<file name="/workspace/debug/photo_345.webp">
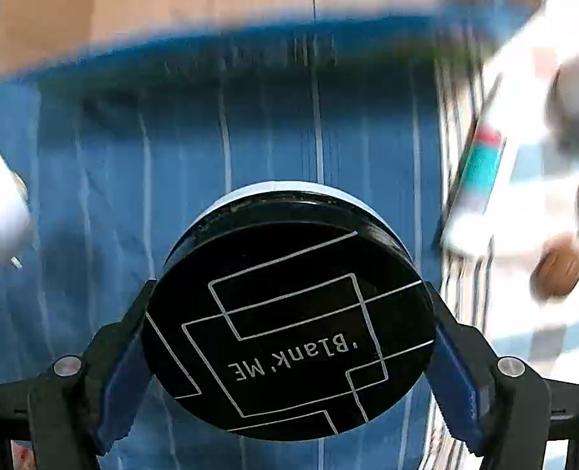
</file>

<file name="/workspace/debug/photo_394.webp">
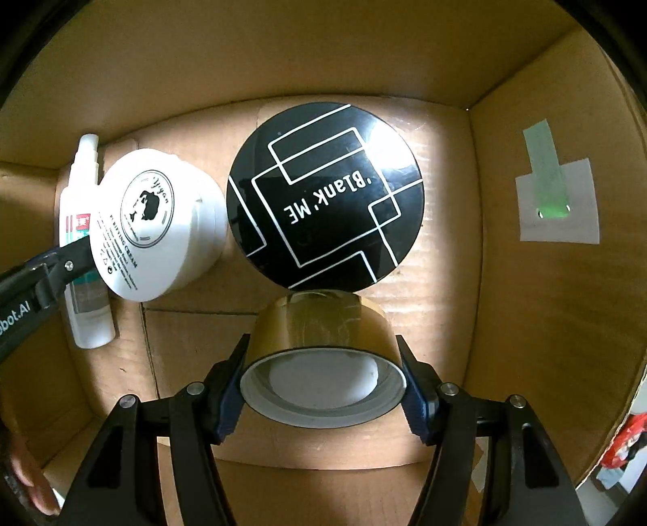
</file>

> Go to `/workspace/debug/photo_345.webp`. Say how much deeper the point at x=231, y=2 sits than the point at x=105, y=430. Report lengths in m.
around 0.186 m
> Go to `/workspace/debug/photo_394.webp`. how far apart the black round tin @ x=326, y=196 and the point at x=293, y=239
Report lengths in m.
around 0.018 m
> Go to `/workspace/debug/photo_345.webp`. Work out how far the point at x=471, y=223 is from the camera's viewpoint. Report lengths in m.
around 0.235 m
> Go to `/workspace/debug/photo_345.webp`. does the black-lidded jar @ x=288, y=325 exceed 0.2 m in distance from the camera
no
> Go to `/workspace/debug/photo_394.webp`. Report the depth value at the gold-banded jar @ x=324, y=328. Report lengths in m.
around 0.074 m
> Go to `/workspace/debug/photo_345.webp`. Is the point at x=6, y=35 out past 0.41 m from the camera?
no
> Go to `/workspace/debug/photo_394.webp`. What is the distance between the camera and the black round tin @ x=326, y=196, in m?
around 0.081 m
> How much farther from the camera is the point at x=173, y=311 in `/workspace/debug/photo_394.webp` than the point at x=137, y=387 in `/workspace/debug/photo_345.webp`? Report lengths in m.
0.035 m
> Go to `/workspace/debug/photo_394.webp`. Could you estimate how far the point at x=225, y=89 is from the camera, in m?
around 0.090 m
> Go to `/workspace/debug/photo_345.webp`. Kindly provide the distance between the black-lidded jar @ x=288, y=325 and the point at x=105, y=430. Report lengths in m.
around 0.048 m
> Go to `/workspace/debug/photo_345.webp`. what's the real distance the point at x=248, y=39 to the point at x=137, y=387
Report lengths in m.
around 0.168 m
